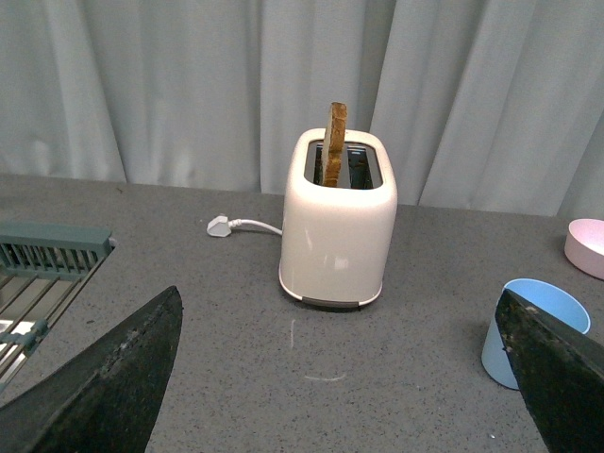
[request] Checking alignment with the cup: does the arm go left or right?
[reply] right
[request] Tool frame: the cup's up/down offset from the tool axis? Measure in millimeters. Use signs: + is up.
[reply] -197
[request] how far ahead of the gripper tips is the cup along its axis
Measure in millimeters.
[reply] 229
